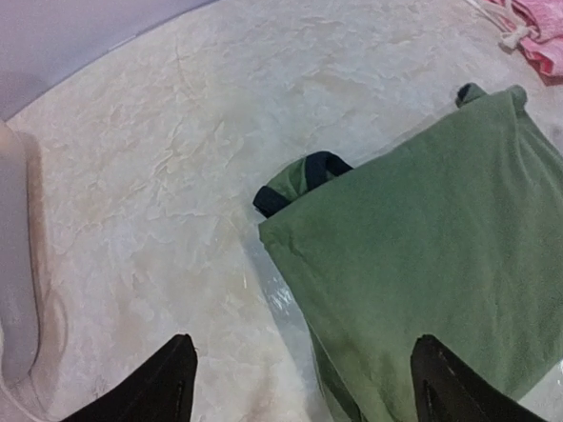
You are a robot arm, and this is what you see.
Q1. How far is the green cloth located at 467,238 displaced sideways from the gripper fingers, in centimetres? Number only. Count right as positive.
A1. 12.3

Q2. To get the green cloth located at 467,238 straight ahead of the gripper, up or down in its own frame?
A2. down

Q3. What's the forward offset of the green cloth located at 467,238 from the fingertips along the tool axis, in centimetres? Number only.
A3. 12.4

